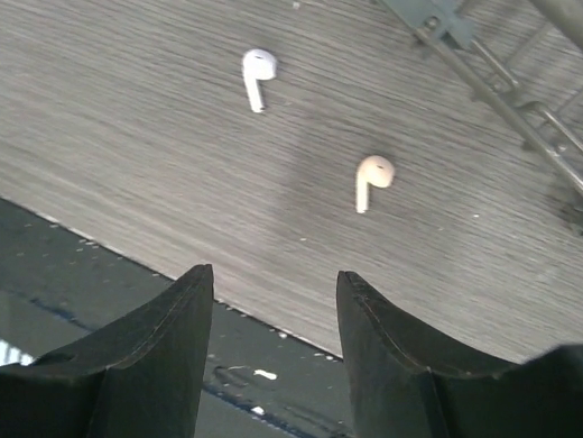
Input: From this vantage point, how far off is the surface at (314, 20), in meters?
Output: About 0.229 meters
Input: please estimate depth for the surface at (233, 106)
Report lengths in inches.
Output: About 9.7 inches
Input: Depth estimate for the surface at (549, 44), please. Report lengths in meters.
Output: About 0.209 meters
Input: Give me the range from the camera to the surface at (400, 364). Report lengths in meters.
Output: About 0.072 meters
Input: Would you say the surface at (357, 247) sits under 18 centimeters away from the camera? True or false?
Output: False
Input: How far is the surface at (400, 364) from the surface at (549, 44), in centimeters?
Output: About 20.1 centimeters
